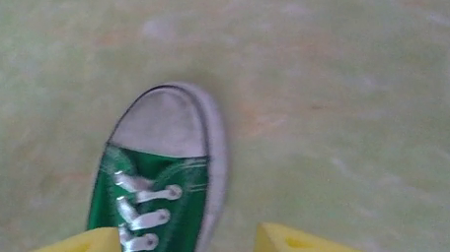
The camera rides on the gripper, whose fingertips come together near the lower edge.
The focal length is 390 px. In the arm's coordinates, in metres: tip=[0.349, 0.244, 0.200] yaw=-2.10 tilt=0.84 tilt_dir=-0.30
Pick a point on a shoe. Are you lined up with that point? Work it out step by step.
Shoe: pixel (158, 197)
Spot straight below the gripper: (255, 243)
Gap right in the image ≈ -0.055 m
Gap up in the image ≈ 0.028 m
Image right, in the arm's axes = (cos(yaw), sin(yaw)) = (cos(-2.10), sin(-2.10)) = (-0.505, -0.863)
Image up, in the arm's axes = (-sin(yaw), cos(yaw)) = (0.863, -0.505)
Move = gap right × image right + gap up × image up = -0.055 × (-0.505, -0.863) + 0.028 × (0.863, -0.505) = (0.052, 0.033) m
New position = tip + move = (0.349, 0.244) + (0.052, 0.033) = (0.401, 0.277) m
Distance to move = √(0.052² + 0.033²) = 0.062 m
Lined up (within 0.02 m)? 0.062 ≥ 0.02, so no
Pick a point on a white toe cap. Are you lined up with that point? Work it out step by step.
White toe cap: pixel (163, 123)
Spot straight below the gripper: (255, 243)
Gap right in the image ≈ -0.052 m
Gap up in the image ≈ 0.076 m
Image right, in the arm's axes = (cos(yaw), sin(yaw)) = (cos(-2.10), sin(-2.10)) = (-0.505, -0.863)
Image up, in the arm's axes = (-sin(yaw), cos(yaw)) = (0.863, -0.505)
Move = gap right × image right + gap up × image up = -0.052 × (-0.505, -0.863) + 0.076 × (0.863, -0.505) = (0.092, 0.006) m
New position = tip + move = (0.349, 0.244) + (0.092, 0.006) = (0.441, 0.250) m
Distance to move = √(0.092² + 0.006²) = 0.092 m
Lined up (within 0.02 m)? 0.092 ≥ 0.02, so no
